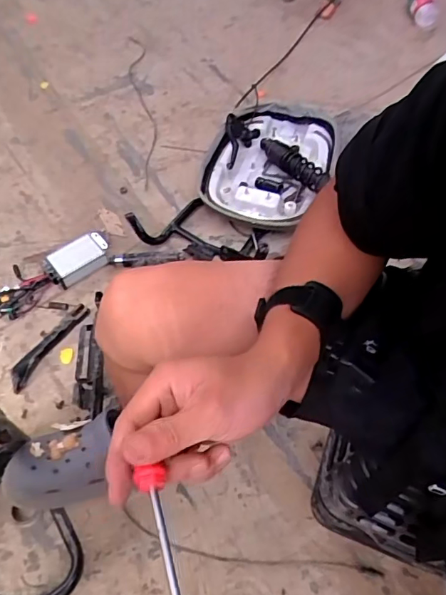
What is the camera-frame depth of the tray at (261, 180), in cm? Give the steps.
Edges: (203, 167), (331, 167)
Actual size parallel to the image plane ≈ 29.3 cm
Size in pixels = 331 − 203 = 128 px
Focal length ≈ 500 px
Distance = focal length × actual size ÷ size in pixels = 500 × 29.3 ÷ 128 = 114.5 cm
